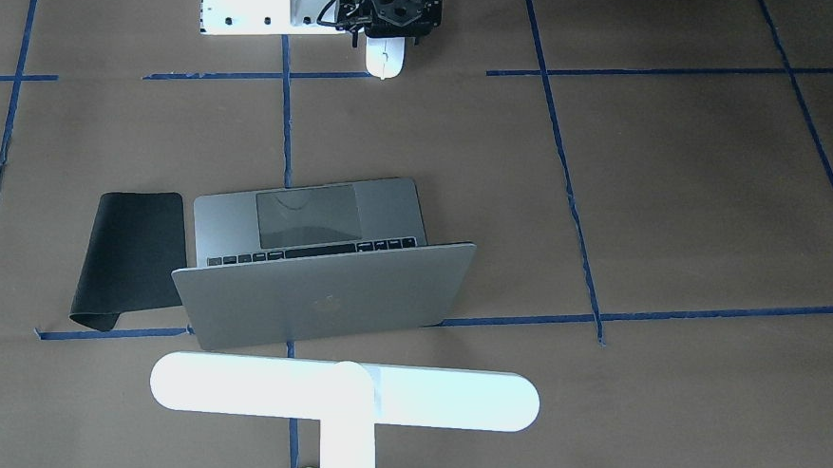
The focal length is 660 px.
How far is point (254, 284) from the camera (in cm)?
66.8
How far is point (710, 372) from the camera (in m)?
0.839
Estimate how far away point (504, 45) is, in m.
1.041
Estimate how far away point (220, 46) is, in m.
1.015
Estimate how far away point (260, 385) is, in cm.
46.3
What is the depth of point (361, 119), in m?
0.970
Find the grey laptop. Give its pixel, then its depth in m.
(338, 263), 0.656 m
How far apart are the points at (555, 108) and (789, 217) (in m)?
0.359
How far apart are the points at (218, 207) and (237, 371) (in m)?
0.453
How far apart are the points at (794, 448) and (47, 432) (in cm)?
90.5
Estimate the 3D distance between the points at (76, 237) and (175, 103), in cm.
24.6
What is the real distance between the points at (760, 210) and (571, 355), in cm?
37.4
